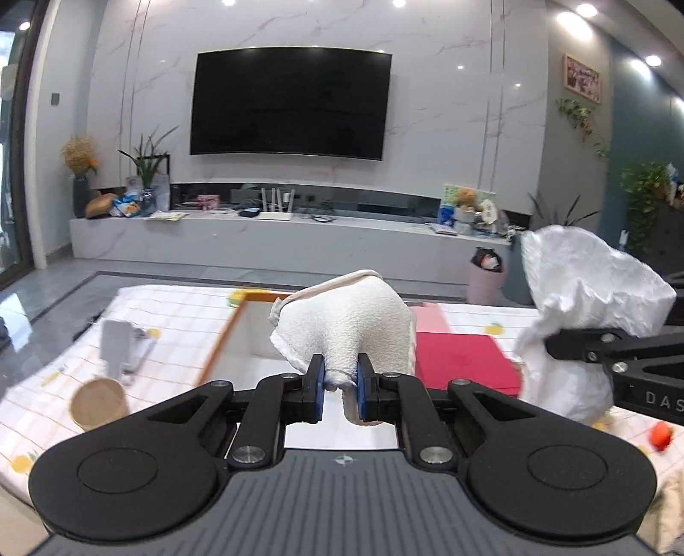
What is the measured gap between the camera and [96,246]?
1.722 metres

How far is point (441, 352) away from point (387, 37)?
1.952 m

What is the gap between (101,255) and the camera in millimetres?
1749

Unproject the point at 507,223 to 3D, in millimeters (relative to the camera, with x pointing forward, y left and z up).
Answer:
(1922, -1100, 438)

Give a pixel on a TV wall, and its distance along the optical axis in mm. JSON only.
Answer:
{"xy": [291, 102], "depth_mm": 1575}

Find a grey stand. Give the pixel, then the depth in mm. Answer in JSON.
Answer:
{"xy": [118, 347], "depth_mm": 379}

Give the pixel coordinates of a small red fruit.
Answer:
(661, 434)

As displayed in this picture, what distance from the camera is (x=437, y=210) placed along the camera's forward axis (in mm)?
1962

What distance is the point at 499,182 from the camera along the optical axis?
1868 mm

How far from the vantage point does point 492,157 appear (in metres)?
1.797

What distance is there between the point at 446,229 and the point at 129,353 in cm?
180.7

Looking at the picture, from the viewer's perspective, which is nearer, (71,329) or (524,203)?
(71,329)

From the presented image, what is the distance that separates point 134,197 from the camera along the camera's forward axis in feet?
5.699

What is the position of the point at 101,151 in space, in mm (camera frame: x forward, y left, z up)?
(1666, 1746, 987)

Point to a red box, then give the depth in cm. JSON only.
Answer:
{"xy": [466, 364], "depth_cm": 31.6}

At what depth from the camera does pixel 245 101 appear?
1556 mm

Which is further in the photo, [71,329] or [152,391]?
[71,329]

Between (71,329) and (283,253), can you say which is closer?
(71,329)

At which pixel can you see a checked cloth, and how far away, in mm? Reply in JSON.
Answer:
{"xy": [180, 308], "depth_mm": 579}

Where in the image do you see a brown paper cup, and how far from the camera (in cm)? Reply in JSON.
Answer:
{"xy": [99, 404], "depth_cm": 26.1}

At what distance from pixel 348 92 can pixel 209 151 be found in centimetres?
87.9

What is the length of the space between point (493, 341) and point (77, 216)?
2545 millimetres

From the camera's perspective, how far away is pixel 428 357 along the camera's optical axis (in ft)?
1.068
